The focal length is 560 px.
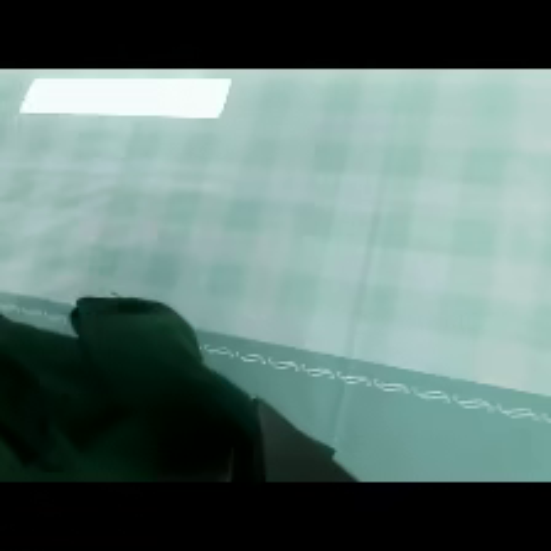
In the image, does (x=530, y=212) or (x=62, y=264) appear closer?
(x=530, y=212)

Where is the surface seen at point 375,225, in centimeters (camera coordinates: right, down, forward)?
(13.5, -8.1, 56.1)

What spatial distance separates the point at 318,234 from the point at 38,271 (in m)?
0.336

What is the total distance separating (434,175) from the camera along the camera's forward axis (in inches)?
21.91

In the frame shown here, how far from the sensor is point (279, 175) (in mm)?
610

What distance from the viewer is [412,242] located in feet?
1.784

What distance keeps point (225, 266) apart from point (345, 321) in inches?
5.59

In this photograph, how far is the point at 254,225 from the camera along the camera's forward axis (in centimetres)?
60.2

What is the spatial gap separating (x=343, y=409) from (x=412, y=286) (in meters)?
0.133

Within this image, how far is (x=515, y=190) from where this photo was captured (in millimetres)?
528

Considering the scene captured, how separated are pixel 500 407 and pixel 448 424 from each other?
0.144 feet

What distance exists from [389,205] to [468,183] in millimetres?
75

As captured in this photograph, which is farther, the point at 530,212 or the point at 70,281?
the point at 70,281

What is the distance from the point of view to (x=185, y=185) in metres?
0.644

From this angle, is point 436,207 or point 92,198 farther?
point 92,198

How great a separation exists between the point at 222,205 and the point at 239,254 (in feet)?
0.211

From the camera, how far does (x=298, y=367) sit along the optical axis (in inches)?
21.26

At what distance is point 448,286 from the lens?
1.706 feet

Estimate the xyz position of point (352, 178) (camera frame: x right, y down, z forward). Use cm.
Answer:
(11.8, -13.3, 58.3)

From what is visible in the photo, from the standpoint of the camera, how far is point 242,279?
587mm

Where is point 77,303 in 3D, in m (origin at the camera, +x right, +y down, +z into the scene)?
(-0.184, -0.004, 0.644)
